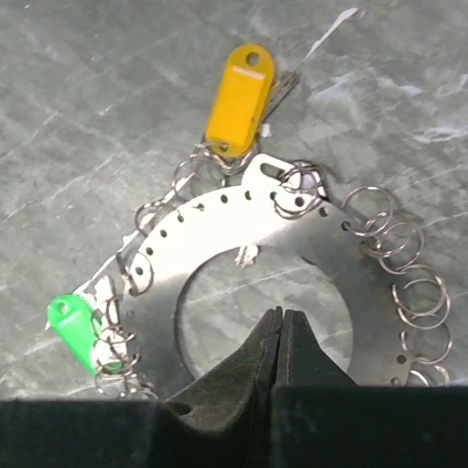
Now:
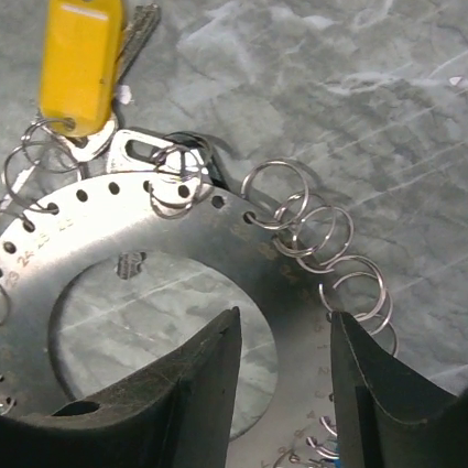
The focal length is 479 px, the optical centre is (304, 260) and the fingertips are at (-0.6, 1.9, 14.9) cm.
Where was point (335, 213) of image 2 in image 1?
[411, 230]
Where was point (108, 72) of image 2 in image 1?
[257, 113]
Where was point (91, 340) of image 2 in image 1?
[207, 315]
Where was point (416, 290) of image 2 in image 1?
out of view
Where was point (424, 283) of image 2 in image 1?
out of view
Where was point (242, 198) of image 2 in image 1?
[342, 211]
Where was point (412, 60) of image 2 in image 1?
out of view
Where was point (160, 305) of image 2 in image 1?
[264, 291]
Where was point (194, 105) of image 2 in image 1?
[314, 141]
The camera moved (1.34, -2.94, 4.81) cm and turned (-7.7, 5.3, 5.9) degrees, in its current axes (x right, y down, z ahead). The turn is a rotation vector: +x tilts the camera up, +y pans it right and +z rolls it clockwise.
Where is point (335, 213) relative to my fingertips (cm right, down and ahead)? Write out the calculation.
Match in image 1: (411, 230)
Lens distortion: small
Corrected for the turn = (411, 230) rotated by (7.7, -5.3, -5.9) degrees = (360, 157)
Shift in y = 157 − 213 = -56 px
Pixels from centre = 157 − 260 = -103 px
Depth = (focal length × move down − pixels from centre × move ahead) ÷ shift = (479 × (-2.94) − (-103) × 4.81) ÷ (-56) = (-1408.26 − (-495.43)) ÷ (-56) = -912.83 ÷ (-56) = 16.3 cm
Right of the camera = (x − centre x) × depth ÷ focal length = (335 − 304) × 16.3 ÷ 479 = 1.1 cm
Down from the camera = (y − centre y) × depth ÷ focal length = (213 − 260) × 16.3 ÷ 479 = -1.6 cm
Offset = (right, down, depth) − fingertips = (1.1, -1.6, 16.3) − (-0.6, 1.9, 14.9) = (1.7, -3.5, 1.4) cm
If I closed now, would that point be between the fingertips? no
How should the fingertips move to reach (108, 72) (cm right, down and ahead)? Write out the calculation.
Match in image 1: (257, 113)
Lens distortion: small
Corrected for the turn = (257, 113) rotated by (7.7, -5.3, -5.9) degrees = (189, 45)
Shift in x = 189 − 108 = 81 px
Pixels from centre = 189 − 304 = -115 px
Depth = (focal length × move right − pixels from centre × move ahead) ÷ shift = (479 × 1.34 − (-115) × 4.81) ÷ 81 = (641.86 − (-553.15)) ÷ 81 = 1195.01 ÷ 81 = 14.8 cm
Right of the camera = (x − centre x) × depth ÷ focal length = (108 − 304) × 14.8 ÷ 479 = -6.1 cm
Down from the camera = (y − centre y) × depth ÷ focal length = (72 − 260) × 14.8 ÷ 479 = -5.8 cm
Offset = (right, down, depth) − fingertips = (-6.1, -5.8, 14.8) − (-0.6, 1.9, 14.9) = (-5.5, -7.7, -0.1) cm
If I closed now, would that point be between the fingertips? no
